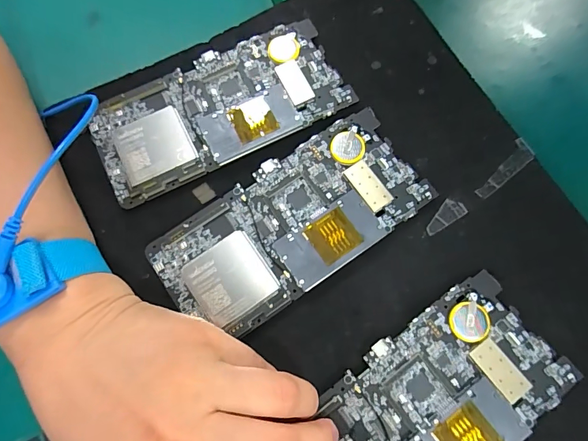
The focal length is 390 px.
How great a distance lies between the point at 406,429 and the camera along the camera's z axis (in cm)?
19.8

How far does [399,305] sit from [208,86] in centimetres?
17.5

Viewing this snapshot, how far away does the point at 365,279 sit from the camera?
221mm

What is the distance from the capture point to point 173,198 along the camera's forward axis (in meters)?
0.236

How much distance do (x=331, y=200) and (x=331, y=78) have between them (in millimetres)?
79

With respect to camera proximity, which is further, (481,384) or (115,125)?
(115,125)

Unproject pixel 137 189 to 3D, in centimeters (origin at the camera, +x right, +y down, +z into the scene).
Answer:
(-9.1, -1.8, 23.0)

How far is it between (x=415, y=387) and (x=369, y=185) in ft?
0.360

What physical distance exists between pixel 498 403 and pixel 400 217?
105 millimetres

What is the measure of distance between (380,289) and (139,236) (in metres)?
0.143

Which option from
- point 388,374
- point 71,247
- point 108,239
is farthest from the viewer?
point 108,239

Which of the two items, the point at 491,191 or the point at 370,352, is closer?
the point at 370,352

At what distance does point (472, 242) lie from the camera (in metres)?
0.222

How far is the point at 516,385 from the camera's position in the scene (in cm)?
19.5

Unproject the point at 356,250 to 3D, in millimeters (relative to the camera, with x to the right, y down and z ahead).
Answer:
(35, 17, 219)

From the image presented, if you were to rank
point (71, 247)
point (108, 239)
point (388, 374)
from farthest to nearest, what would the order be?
1. point (108, 239)
2. point (388, 374)
3. point (71, 247)

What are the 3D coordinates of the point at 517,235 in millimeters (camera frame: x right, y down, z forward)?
(126, 9, 221)

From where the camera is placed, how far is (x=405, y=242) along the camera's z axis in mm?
225

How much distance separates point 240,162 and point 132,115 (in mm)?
76

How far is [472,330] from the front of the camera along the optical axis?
205 millimetres

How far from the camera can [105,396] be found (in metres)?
0.156

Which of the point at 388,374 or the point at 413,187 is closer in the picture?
the point at 388,374

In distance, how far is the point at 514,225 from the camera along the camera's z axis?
22.3 cm
